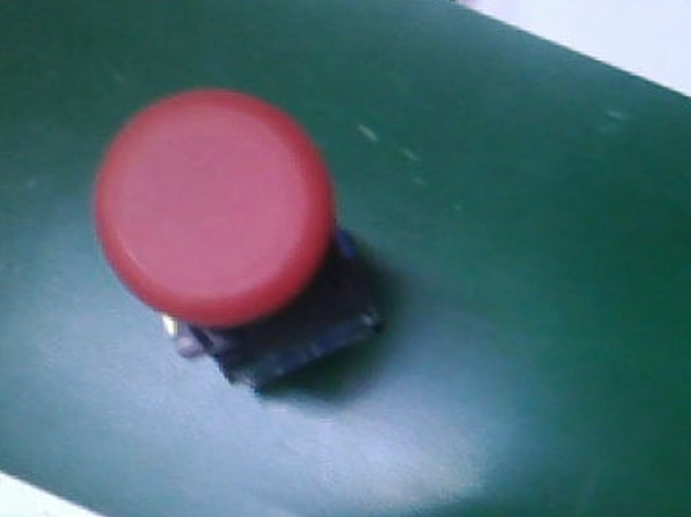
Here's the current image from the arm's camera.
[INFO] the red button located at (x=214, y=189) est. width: 3.7 cm
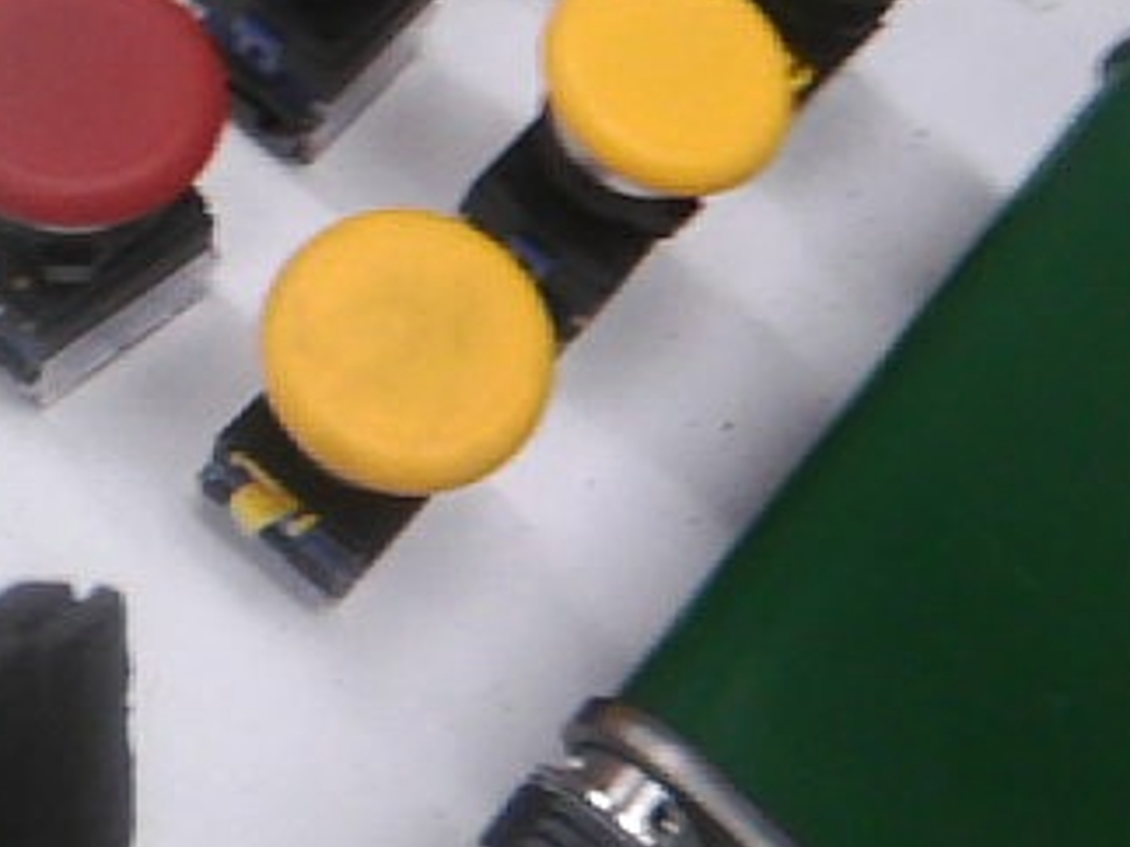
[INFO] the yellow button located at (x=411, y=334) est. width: 3.7 cm
